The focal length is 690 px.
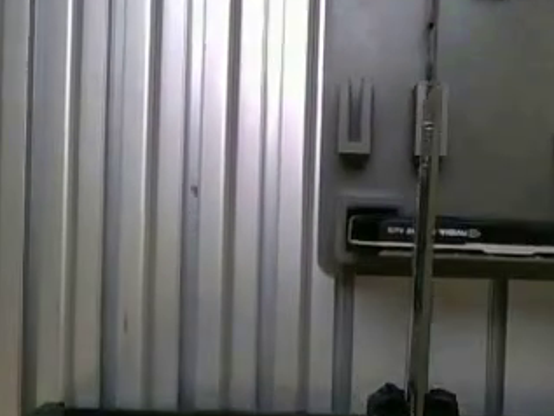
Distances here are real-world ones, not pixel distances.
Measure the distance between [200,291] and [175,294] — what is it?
0.49 inches

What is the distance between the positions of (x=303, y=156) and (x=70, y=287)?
13.4 cm

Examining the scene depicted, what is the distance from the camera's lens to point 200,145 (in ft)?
1.162

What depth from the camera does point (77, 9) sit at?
1.186 ft

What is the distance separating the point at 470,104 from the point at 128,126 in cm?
17.2

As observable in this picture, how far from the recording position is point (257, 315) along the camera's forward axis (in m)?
0.351

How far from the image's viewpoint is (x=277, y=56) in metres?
0.351

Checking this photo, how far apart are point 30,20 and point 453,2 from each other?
0.698 ft

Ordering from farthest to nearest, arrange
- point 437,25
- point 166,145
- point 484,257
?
point 166,145 → point 437,25 → point 484,257

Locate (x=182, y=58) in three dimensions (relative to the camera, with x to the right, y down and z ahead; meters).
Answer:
(-0.047, -0.075, 0.355)

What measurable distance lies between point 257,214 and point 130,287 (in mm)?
74

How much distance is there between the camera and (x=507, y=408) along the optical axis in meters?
0.337

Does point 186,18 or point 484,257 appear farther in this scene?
point 186,18

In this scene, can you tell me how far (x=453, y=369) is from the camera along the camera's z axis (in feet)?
1.118

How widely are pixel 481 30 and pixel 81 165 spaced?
211 mm

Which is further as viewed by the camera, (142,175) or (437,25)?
(142,175)

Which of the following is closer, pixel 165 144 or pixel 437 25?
pixel 437 25

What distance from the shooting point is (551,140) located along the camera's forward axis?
33.1cm

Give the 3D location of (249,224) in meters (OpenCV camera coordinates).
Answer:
(-0.013, 0.009, 0.352)

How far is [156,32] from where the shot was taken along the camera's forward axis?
357 mm

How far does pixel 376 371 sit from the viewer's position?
345mm

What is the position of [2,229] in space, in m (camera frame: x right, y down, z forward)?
(-0.137, 0.011, 0.362)

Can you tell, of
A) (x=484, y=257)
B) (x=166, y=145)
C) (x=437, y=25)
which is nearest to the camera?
(x=484, y=257)
